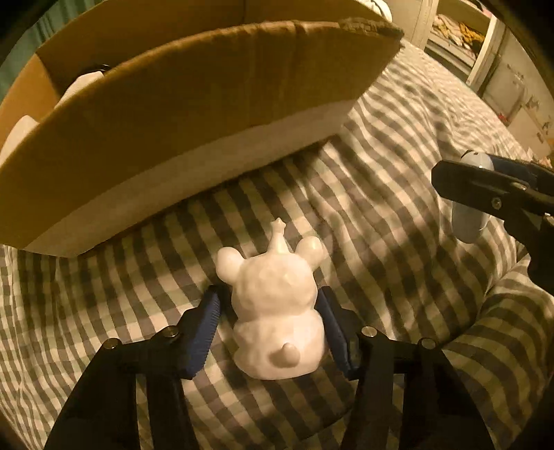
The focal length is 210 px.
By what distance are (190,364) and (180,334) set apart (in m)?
0.015

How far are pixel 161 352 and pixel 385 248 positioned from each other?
0.125 metres

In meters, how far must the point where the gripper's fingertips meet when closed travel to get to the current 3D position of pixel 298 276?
0.045

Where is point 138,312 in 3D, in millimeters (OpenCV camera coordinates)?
(-73, 43, 94)

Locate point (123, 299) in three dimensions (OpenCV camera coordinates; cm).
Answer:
(-8.5, 3.7, 9.6)

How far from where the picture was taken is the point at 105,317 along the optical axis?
0.294 ft

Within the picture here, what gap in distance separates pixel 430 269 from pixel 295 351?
10.3 cm

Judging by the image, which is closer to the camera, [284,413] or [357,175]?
[284,413]

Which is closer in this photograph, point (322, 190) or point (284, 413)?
point (284, 413)

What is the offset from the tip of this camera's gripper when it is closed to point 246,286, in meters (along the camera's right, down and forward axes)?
(-0.011, -0.012, -0.039)

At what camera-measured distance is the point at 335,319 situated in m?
0.085

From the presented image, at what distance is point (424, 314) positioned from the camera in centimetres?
10.2

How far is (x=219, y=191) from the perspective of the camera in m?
0.128

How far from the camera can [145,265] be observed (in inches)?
4.18

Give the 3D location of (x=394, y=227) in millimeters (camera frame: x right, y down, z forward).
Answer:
(76, -4, 115)

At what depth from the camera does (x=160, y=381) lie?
0.163 feet

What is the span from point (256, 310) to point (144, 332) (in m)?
0.065

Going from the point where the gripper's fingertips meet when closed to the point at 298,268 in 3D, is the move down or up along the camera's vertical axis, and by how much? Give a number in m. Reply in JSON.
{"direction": "up", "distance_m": 0.020}

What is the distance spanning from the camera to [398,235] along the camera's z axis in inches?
4.47

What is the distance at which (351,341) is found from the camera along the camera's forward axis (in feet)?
0.236

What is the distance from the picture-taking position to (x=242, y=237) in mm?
119

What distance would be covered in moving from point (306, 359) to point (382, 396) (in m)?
0.040

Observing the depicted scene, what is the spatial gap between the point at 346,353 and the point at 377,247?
2.66 inches

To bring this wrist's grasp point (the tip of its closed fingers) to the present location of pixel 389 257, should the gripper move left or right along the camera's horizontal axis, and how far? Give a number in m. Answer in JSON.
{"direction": "right", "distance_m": 0.070}

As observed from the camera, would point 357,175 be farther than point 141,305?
Yes
